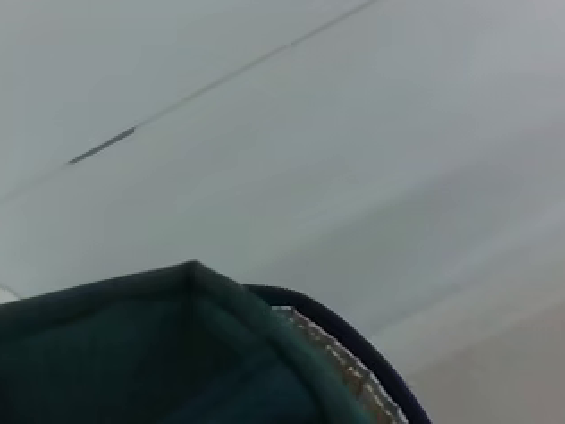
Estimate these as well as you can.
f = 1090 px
[request] Out of point 315,151 and point 86,165, which one is the farther away?
[reply] Point 315,151 is further away.
[request] what depth is point 8,287 at
No need to be exact.
[reply] The camera is 778 millimetres from point 8,287.
[request] What distance is point 40,195 from the camera at? No need to be exact.
[reply] The depth is 682 millimetres.
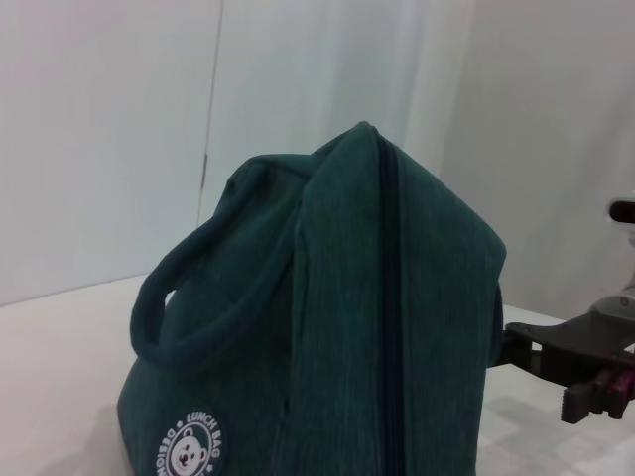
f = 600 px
[request] Out of point 598,136 and point 179,115, which one is the farther away?
[reply] Point 598,136 is further away.
[request] what depth is point 282,86 at
No need to be exact.
[reply] The camera is 853 millimetres from point 282,86.
[request] What distance is point 353,81 from the camera at? No need to be exact.
[reply] The depth is 1037 millimetres.
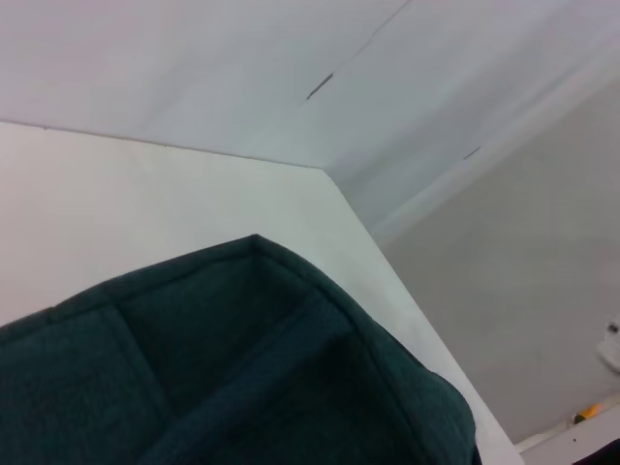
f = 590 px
[request] Out of point 76,112 and point 420,226, which one is the farther away?
[reply] Point 420,226 is further away.
[request] what depth is point 116,218 at
No need to be exact.
[reply] The camera is 470 millimetres from point 116,218.
[request] What distance is point 593,277 from the camera at? No need to be exact.
[reply] The depth is 1387 millimetres.
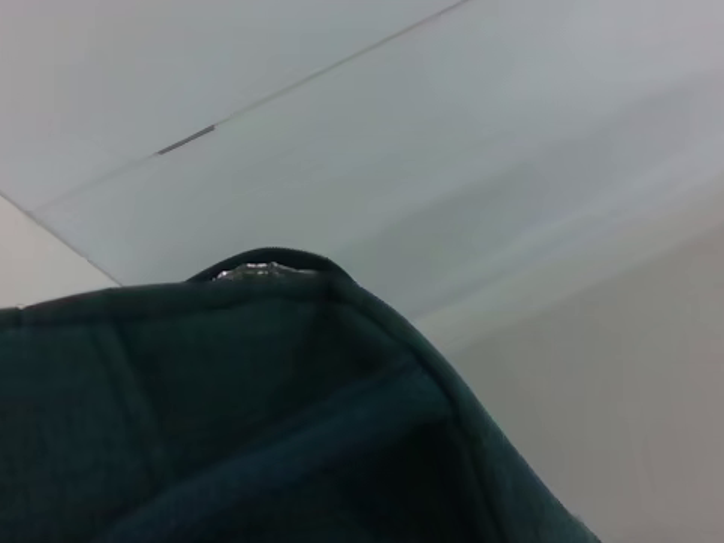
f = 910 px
[request] Out of point 709,3 and point 568,390, which one is the farther away?
[reply] Point 568,390 is further away.
[request] what depth is point 620,363 at
No need to be exact.
[reply] The camera is 1486 millimetres from point 620,363.
[request] What distance is point 501,193 from the camera at? No need to be exact.
[reply] The depth is 966 millimetres.
